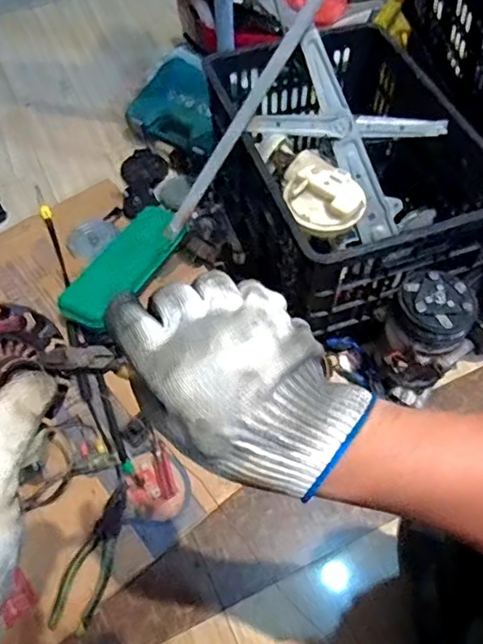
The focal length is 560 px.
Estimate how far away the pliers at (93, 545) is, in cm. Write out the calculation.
Edge pixels: (123, 481), (51, 629)
Physical size across the view ≈ 22.8 cm
Size in pixels = √((123 - 51)² + (629 - 481)²) = 165 px
Distance from the camera = focal length × physical size / size in pixels = 560 × 22.8 / 165 = 77.4 cm
